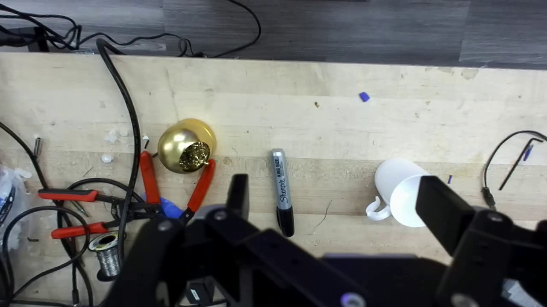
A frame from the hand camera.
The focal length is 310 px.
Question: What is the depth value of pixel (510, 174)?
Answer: 46.8 cm.

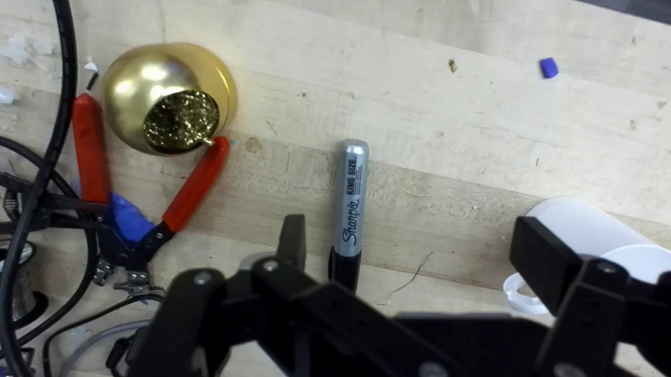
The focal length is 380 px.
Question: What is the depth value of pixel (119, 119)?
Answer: 21.4 cm.

